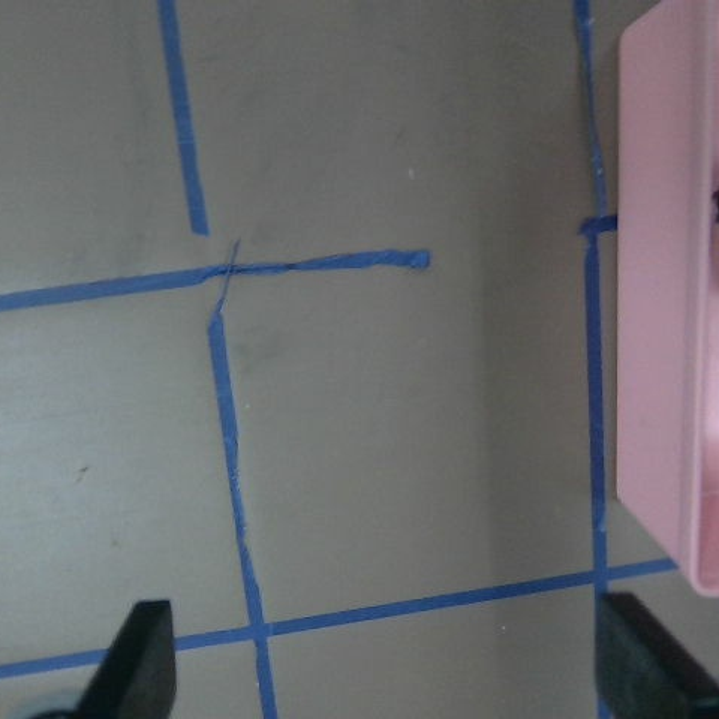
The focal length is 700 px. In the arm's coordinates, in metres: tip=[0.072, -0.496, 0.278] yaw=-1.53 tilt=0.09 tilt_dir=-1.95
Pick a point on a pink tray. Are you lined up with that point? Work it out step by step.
Pink tray: pixel (712, 71)
Spot straight below the gripper: (312, 392)
Offset right in the picture ≈ 0.183 m
Offset up in the picture ≈ 0.165 m
Picture right, in the arm's axes = (cos(yaw), sin(yaw)) = (cos(-1.53), sin(-1.53)) = (0.041, -0.999)
Picture up, in the arm's axes = (-sin(yaw), cos(yaw)) = (0.999, 0.041)
Move = offset right × picture right + offset up × picture up = 0.183 × (0.041, -0.999) + 0.165 × (0.999, 0.041) = (0.172, -0.176) m
New position = tip + move = (0.072, -0.496) + (0.172, -0.176) = (0.244, -0.672) m
Length of the move = √(0.172² + (-0.176)²) = 0.246 m
Lined up (within 0.02 m)? 0.246 ≥ 0.02, so no
